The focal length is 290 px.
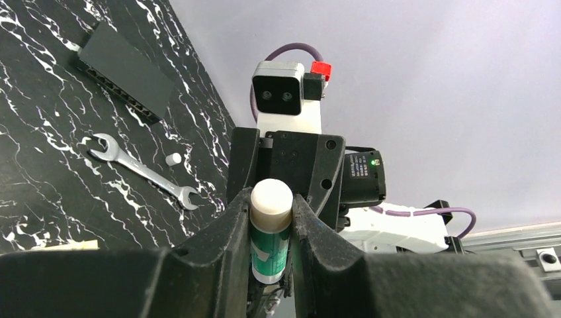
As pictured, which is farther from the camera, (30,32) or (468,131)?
(468,131)

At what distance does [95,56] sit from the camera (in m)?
0.439

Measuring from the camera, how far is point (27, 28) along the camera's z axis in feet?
1.268

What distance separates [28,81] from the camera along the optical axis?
36.8 cm

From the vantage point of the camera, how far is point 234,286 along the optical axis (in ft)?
0.276

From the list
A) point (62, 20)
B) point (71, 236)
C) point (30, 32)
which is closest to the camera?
point (71, 236)

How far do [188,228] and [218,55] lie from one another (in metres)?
0.455

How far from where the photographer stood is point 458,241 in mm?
431

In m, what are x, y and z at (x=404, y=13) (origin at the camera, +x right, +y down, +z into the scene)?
(0.271, -0.310, 0.593)

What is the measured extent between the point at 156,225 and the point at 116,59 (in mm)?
284

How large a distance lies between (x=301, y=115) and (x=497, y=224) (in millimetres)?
818

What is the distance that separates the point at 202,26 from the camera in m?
0.723

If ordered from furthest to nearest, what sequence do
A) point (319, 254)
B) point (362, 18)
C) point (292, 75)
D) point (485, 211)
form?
point (485, 211), point (362, 18), point (292, 75), point (319, 254)

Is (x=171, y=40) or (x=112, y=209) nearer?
(x=112, y=209)

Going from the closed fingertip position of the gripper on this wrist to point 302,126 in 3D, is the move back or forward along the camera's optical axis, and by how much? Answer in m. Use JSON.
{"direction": "forward", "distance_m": 0.108}

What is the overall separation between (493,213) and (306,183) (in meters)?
0.786

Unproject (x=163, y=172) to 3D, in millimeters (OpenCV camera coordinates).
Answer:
(-207, 20, 526)

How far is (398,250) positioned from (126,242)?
16.14 inches

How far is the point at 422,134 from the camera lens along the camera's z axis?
703 millimetres

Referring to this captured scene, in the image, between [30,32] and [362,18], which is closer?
[30,32]

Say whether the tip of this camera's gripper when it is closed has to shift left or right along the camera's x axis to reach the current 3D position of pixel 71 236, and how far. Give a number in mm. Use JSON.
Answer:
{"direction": "left", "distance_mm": 259}

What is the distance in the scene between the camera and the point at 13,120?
0.343 metres

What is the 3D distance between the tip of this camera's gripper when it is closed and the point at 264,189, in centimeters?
3.2

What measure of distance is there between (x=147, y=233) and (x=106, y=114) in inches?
7.96

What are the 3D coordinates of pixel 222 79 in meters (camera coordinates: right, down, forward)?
(-0.141, -0.219, 0.765)

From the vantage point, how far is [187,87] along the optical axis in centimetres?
65.4

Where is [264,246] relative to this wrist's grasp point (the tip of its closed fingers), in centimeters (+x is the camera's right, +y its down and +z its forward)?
(-0.3, 2.0, -2.0)
